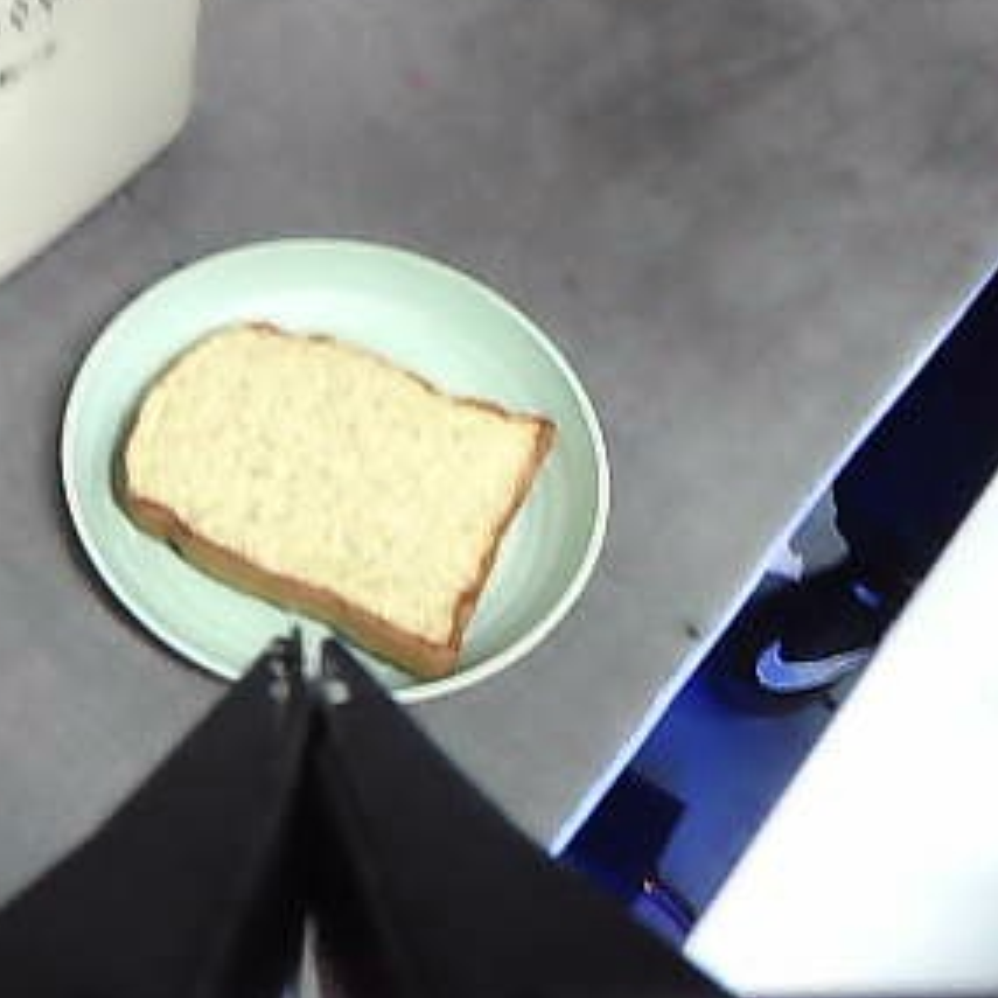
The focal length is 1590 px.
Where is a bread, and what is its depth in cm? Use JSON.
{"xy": [306, 470], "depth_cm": 58.3}
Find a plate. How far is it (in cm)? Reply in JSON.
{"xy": [393, 299], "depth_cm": 64.2}
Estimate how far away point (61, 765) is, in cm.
52.2
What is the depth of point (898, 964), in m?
0.506
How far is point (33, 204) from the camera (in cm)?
59.8
